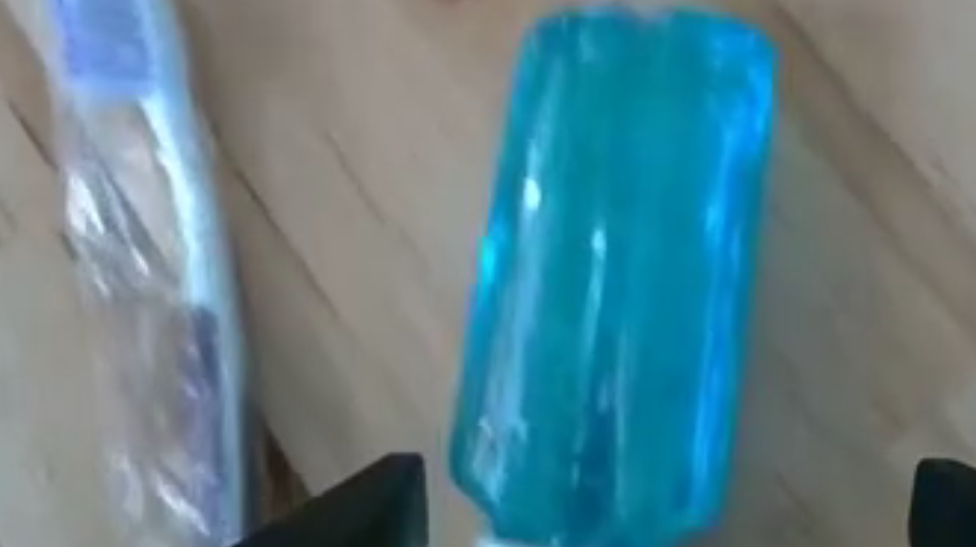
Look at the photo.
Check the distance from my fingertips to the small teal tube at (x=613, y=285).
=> 1in
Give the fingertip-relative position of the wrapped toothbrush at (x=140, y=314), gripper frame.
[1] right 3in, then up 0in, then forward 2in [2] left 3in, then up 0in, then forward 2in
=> [2]
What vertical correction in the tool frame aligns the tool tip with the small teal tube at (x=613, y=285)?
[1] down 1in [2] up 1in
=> [2]
